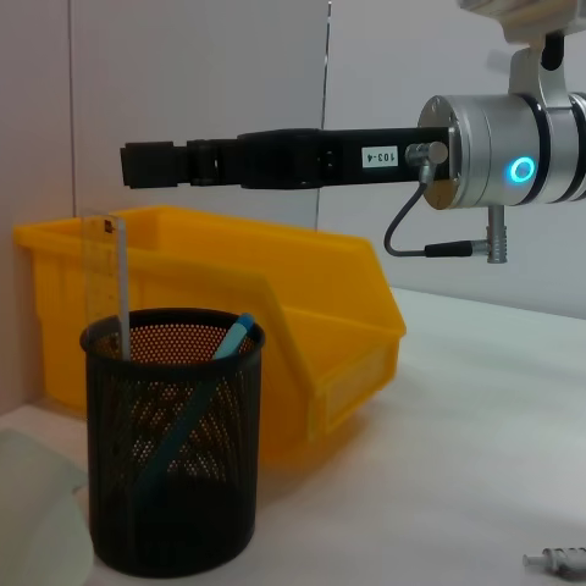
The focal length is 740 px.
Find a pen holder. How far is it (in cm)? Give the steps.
Pixel: (177, 524)
Edges: (88, 443), (258, 443)
Size in pixels = 258 − 88 = 170 px
Physical size ≈ 7.5 cm
Depth = focal length × physical size / size in pixels = 740 × 7.5 / 170 = 32.6 cm
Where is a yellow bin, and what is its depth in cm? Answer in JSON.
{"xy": [315, 289], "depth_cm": 54.4}
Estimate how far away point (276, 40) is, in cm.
73.9
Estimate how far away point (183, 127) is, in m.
0.620
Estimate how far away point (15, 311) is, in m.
0.484
